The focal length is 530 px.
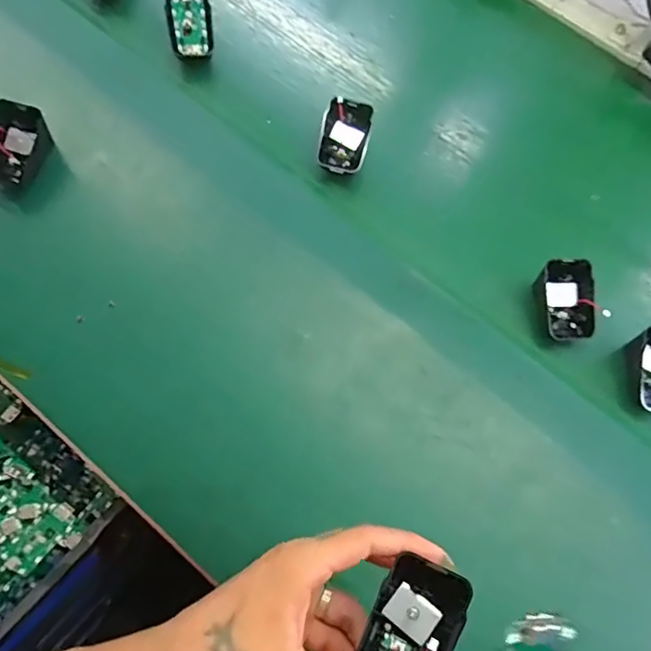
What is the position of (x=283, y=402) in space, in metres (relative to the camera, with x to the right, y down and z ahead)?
(-0.034, 0.064, 0.437)

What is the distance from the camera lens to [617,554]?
39.0 cm

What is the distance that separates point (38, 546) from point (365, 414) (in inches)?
12.02

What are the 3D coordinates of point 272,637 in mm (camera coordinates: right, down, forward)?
(-25, 146, 243)

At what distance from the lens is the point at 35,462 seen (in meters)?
0.487

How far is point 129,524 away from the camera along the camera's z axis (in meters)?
0.489

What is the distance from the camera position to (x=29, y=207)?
0.465m

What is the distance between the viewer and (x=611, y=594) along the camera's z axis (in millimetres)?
382

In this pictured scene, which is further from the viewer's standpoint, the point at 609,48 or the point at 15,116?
the point at 609,48

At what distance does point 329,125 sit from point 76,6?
1.080 feet

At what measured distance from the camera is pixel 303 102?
560 millimetres

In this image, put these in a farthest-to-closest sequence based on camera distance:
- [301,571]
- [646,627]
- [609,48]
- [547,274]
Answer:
1. [609,48]
2. [547,274]
3. [646,627]
4. [301,571]

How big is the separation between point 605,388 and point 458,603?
267mm

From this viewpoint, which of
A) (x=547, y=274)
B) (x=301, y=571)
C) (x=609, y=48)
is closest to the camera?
(x=301, y=571)

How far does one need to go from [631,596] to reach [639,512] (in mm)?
62

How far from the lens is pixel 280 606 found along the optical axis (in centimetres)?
25.1

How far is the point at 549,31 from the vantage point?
66.0 centimetres

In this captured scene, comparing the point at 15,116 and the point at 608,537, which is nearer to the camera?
the point at 608,537

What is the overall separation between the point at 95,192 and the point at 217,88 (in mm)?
176

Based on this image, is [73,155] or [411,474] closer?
[411,474]

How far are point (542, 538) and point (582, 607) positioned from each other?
0.053 m

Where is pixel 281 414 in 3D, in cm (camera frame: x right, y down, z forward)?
(-3.6, 7.3, 43.3)

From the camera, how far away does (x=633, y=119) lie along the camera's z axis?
0.643 m
